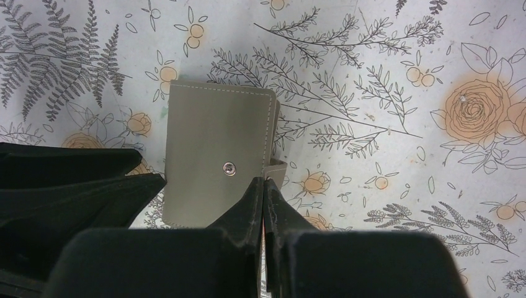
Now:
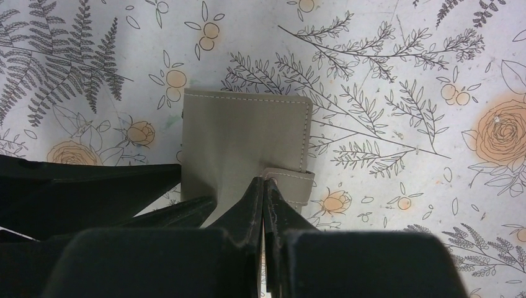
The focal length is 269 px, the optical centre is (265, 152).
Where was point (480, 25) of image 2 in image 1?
[436, 12]
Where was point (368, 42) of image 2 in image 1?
[335, 33]
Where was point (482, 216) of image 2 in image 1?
[460, 194]
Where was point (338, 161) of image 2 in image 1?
[315, 144]
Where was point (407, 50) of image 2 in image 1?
[371, 38]
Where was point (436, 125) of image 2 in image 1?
[405, 106]
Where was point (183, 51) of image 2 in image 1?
[174, 50]
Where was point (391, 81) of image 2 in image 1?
[359, 66]
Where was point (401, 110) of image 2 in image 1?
[370, 93]
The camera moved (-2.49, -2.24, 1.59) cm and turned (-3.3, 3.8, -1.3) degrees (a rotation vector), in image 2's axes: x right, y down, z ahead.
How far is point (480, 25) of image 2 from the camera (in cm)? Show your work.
Match in image 1: (436, 12)
Lens distortion: small
With the camera's turn undone = (436, 12) rotated by (3.3, -3.8, 1.3) degrees = (420, 2)
Shift in x = 420 - 480 = -60 px
Pixels from centre = 420 - 265 = 155 px
Depth = (focal length × move right - pixels from centre × move ahead) / shift = (269 × (-2.49) - 155 × 1.59) / (-60) = (-669.81 - 246.45) / (-60) = -916.26 / (-60) = 15.3 cm
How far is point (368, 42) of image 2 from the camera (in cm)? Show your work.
Match in image 1: (335, 33)
Lens distortion: small
With the camera's turn undone = (335, 33) rotated by (3.3, -3.8, 1.3) degrees = (321, 17)
Shift in x = 321 - 368 = -47 px
Pixels from centre = 321 - 265 = 56 px
Depth = (focal length × move right - pixels from centre × move ahead) / shift = (269 × (-2.49) - 56 × 1.59) / (-47) = (-669.81 - 89.04) / (-47) = -758.85 / (-47) = 16.1 cm
